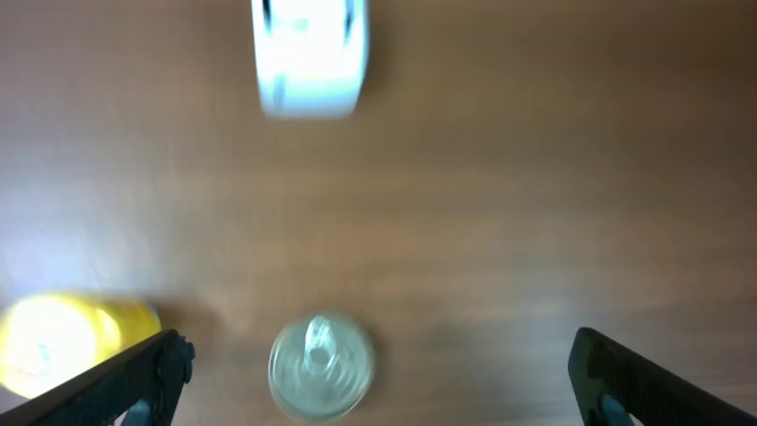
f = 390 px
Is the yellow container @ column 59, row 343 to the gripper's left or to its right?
The answer is left.
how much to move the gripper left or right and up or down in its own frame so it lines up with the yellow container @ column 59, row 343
Move 172 mm left and 81 mm down.
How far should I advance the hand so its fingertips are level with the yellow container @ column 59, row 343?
82 mm from the fingertips.
